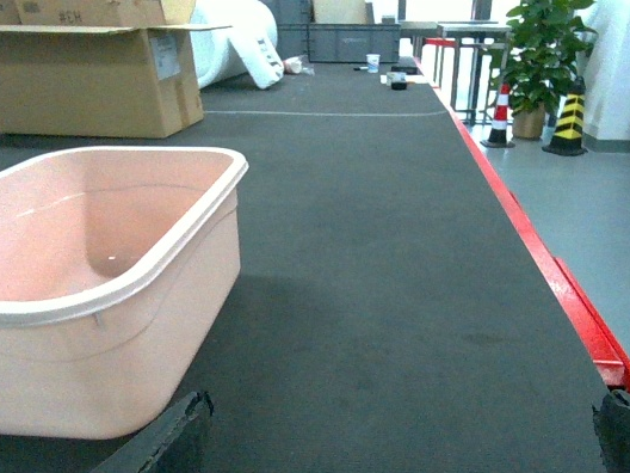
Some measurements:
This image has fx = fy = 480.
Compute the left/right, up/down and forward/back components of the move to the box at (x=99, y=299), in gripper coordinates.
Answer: left 15.6 centimetres, down 6.6 centimetres, forward 15.2 centimetres
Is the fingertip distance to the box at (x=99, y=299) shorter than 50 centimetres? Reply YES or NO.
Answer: YES
